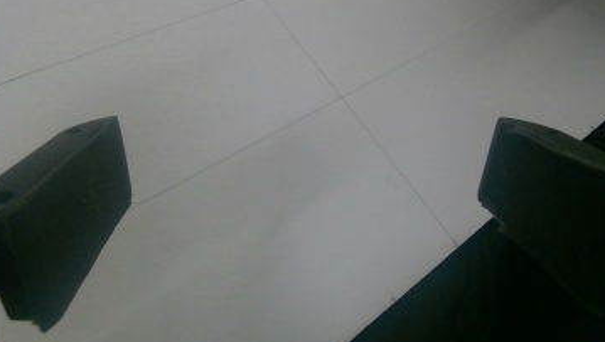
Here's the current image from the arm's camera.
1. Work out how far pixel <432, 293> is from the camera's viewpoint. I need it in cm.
19.2 cm.
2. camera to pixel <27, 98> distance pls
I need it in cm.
17.8 cm.
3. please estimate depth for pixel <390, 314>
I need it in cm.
18.2 cm.
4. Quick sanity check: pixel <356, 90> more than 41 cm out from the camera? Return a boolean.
False
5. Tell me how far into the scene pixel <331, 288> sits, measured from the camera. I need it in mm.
179 mm.
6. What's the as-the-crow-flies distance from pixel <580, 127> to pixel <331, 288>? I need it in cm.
21.9 cm.
